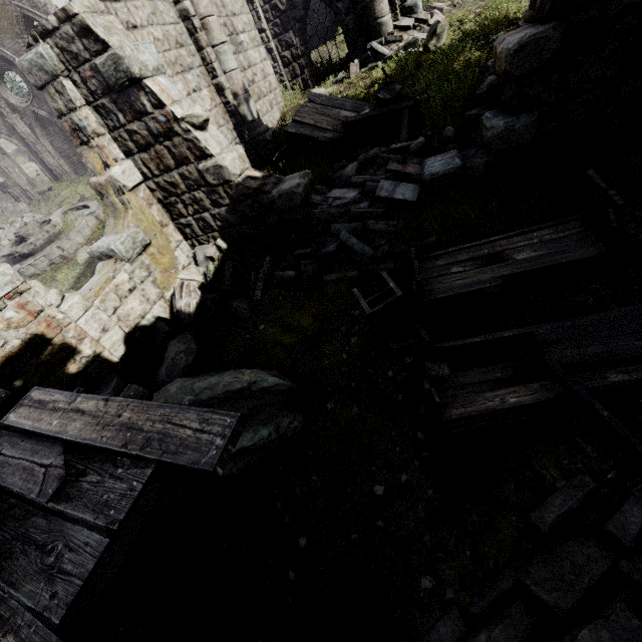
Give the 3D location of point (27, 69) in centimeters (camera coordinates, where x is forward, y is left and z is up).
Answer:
(547, 500, 428)

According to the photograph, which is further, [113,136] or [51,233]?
[51,233]

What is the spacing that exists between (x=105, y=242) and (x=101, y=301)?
4.10ft

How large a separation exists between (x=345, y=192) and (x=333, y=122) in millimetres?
4012

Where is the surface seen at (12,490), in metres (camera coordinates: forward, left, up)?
(2.33, 2.24, -1.23)

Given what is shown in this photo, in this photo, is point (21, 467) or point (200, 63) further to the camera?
point (200, 63)

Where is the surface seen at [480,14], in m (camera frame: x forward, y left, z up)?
(9.14, -4.56, 8.73)

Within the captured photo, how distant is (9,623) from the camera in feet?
5.26

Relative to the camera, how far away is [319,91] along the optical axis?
12062 mm

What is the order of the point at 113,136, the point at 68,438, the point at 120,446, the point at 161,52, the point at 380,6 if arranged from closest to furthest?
the point at 120,446 < the point at 68,438 < the point at 113,136 < the point at 161,52 < the point at 380,6

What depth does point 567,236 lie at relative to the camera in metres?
4.08

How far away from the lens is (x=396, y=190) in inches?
226

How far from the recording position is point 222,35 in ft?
29.5

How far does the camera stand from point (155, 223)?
22.6 feet

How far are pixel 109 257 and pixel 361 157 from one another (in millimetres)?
5847

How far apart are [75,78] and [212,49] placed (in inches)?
197

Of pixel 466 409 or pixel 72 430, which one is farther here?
pixel 466 409

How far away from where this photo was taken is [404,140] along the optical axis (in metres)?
7.49

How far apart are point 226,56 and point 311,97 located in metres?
2.64

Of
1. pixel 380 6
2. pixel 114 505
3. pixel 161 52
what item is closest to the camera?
pixel 114 505

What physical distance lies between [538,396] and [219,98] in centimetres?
1102

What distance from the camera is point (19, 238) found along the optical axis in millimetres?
15344

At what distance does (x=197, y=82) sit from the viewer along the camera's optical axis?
8.70m
